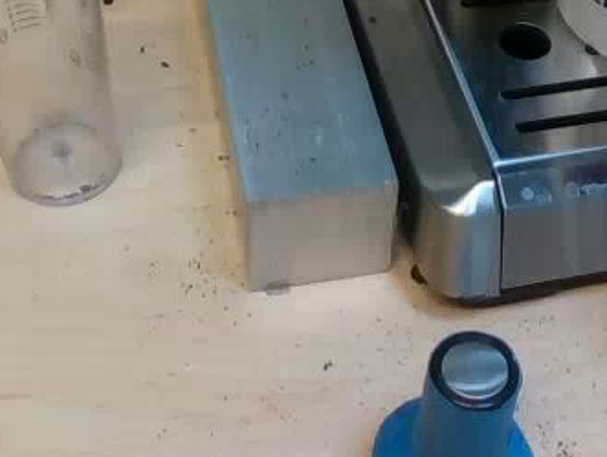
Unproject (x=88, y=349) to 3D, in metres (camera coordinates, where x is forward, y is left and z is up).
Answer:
(0.373, 0.070, -0.040)

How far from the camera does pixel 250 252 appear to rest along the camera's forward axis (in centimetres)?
37.0

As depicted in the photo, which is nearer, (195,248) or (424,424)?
(424,424)

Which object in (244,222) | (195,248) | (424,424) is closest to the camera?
(424,424)

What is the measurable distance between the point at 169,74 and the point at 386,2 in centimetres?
9.8

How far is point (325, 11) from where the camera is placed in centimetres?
40.0

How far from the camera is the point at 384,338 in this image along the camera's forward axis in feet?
1.23

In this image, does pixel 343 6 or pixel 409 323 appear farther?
pixel 343 6

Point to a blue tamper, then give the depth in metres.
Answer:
(459, 452), 0.305 metres

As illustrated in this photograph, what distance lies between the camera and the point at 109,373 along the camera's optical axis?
36.7 cm

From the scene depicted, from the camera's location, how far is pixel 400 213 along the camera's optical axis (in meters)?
0.38

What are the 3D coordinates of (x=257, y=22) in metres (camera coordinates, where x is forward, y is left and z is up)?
(0.396, 0.016, 0.073)

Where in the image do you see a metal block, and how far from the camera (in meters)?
(263, 11), 0.399 meters

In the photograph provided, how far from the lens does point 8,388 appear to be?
14.33 inches

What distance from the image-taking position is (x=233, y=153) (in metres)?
0.36

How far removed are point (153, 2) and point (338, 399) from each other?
203 millimetres

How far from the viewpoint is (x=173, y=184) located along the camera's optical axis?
415 mm

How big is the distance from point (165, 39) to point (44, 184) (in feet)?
0.30

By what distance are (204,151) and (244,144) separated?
0.07 m

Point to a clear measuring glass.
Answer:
(24,39)
